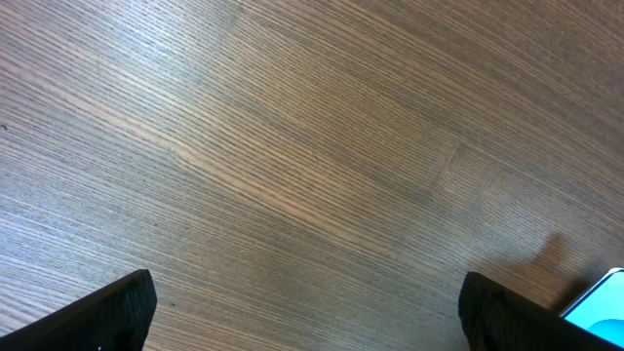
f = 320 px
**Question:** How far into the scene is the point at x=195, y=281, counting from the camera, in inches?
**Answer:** About 8.3 in

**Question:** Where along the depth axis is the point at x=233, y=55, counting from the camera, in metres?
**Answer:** About 0.190 m

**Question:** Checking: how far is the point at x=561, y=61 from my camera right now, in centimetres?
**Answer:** About 21.6 cm

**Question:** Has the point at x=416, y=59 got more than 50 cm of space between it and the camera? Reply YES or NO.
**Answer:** NO

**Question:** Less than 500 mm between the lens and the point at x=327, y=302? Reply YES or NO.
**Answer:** YES

